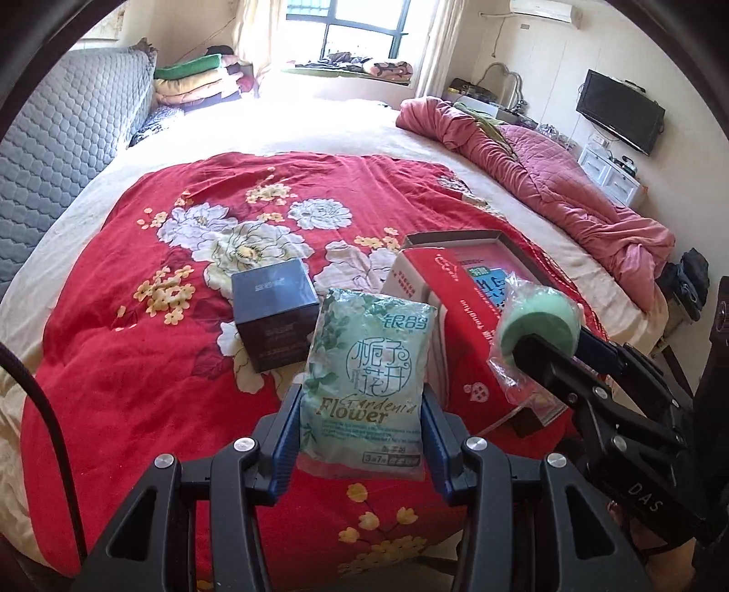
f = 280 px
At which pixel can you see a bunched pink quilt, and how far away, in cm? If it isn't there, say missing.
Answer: (570,182), 64 cm
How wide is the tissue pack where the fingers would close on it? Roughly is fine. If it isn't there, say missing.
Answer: From the image, the width of the tissue pack is estimated at 4 cm.
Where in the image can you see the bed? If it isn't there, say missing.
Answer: (319,123)
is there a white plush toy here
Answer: No.
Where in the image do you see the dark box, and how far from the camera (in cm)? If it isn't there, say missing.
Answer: (274,310), 22 cm
